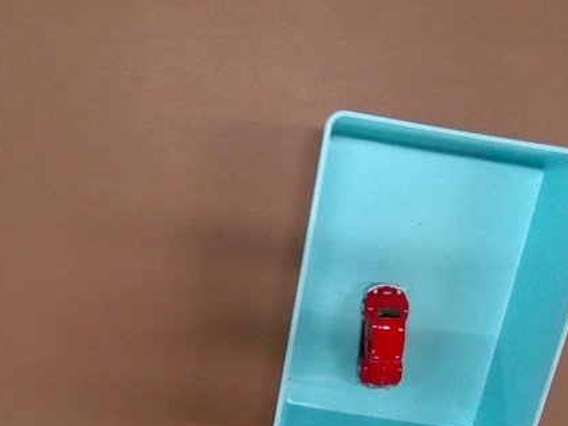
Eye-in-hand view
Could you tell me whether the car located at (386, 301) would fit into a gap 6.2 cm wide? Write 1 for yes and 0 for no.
1
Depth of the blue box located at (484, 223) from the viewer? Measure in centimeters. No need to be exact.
53 cm
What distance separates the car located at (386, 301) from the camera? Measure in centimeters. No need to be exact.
52 cm
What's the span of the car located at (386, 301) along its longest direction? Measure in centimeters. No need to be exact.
10 cm
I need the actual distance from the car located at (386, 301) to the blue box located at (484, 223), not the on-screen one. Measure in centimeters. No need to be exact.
13 cm
